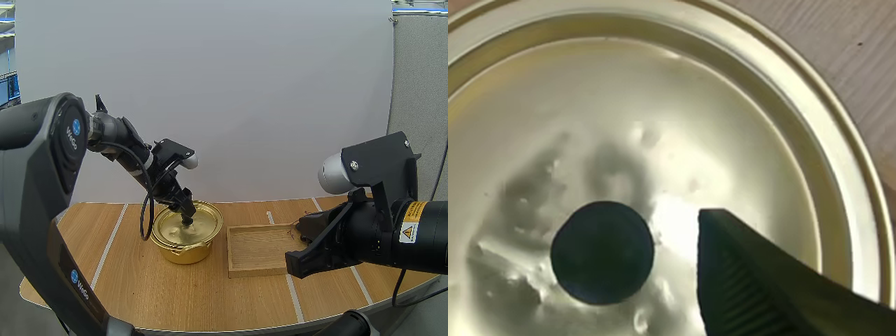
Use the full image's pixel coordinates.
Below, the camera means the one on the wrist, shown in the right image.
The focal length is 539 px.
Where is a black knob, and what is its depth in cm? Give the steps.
Position in the image: (604, 251)
Edges: (566, 291), (641, 216)
Span in pixels = sqrt((641 - 566)^2 + (291 - 216)^2) = 106 px
True span ≈ 2.9 cm
Distance = focal length * true span / span in pixels = 539 * 2.9 / 106 = 14.7 cm
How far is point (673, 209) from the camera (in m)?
0.16
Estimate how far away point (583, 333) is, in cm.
14.8
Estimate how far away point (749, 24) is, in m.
0.17
